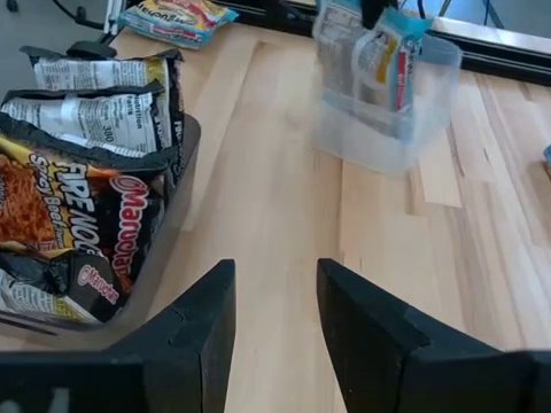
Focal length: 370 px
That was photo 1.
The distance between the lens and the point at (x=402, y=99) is 14.2 in.
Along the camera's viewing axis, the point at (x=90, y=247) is 9.5 in out.
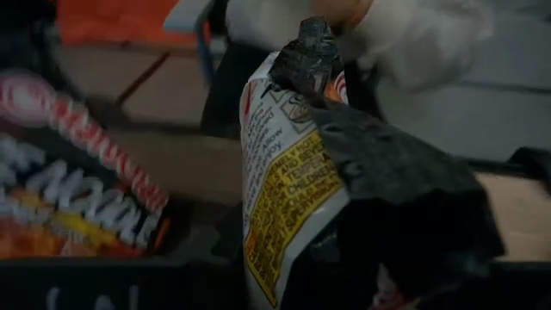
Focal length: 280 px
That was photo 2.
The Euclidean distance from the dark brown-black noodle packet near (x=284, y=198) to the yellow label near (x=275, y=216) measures 0.2 in.
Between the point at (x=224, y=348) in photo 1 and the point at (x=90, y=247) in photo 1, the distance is 7.8 in.
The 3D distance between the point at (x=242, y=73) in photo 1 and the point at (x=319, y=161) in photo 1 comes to 7.2 in.
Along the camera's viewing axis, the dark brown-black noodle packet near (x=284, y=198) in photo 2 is 2.5 in out.
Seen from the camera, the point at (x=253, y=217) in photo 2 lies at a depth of 2.7 in.
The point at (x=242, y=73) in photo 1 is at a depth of 20.1 in.
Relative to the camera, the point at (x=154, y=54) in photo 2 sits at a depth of 78.0 in.
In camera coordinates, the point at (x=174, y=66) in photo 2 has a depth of 73.4 in.
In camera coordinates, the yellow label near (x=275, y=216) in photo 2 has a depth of 2.5 in.
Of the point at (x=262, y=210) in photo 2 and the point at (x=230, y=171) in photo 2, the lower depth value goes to the point at (x=262, y=210) in photo 2.
